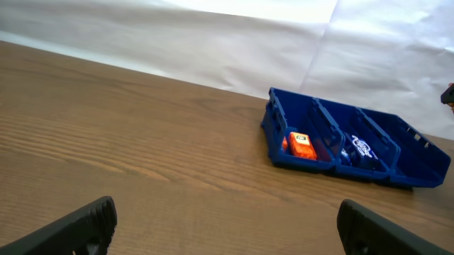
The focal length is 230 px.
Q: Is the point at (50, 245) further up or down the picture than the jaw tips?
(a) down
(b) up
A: (a) down
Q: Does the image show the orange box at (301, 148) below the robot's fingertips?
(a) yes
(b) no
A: (b) no
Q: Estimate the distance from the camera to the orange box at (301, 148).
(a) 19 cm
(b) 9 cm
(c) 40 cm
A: (c) 40 cm
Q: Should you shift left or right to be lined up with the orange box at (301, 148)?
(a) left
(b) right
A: (b) right
